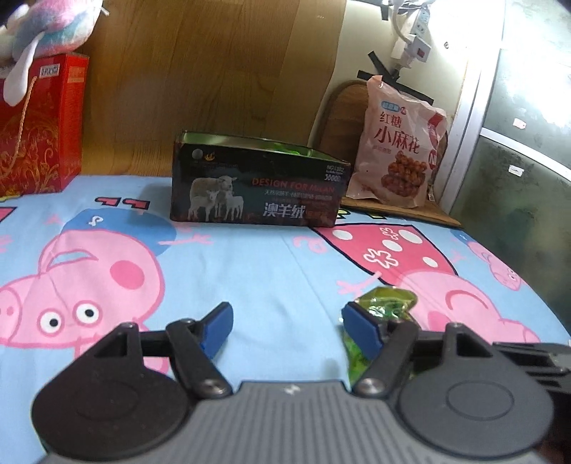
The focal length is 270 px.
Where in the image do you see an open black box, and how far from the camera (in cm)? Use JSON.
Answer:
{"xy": [257, 182], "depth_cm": 27.4}

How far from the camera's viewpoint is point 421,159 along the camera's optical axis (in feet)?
1.490

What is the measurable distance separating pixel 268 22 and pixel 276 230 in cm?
34.0

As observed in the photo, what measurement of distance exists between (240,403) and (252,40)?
45.5 cm

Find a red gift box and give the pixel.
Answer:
(39,125)

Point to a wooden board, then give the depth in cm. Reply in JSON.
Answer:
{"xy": [213, 71], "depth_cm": 34.3}

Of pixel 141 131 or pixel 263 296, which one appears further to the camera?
pixel 141 131

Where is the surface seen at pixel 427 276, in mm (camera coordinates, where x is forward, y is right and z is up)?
(282, 160, -36)

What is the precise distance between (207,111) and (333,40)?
0.826ft

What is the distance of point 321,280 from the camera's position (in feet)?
0.761

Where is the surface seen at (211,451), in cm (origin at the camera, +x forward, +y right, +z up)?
(3.9, -1.6, -4.1)

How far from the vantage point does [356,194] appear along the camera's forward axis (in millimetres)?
478

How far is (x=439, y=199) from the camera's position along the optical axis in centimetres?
64.9

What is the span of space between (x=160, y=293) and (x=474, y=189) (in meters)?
0.700

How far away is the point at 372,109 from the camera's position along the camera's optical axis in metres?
0.414

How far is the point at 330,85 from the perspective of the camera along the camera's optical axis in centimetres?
43.1

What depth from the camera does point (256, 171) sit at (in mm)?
267

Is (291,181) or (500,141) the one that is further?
(500,141)

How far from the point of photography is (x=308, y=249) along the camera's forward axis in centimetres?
27.5

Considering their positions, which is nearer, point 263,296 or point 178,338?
point 178,338

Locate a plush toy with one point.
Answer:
[43, 25]
